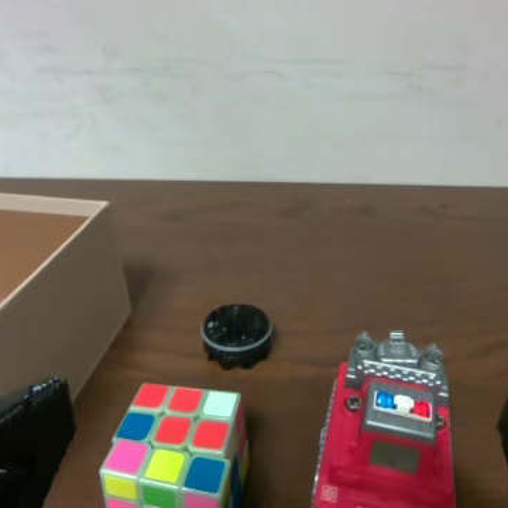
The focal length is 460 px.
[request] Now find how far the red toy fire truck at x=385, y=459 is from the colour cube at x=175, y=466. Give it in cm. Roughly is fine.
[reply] 10 centimetres
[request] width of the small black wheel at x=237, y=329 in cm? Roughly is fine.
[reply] 5 centimetres
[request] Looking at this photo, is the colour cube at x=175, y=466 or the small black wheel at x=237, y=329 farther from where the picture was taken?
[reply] The small black wheel
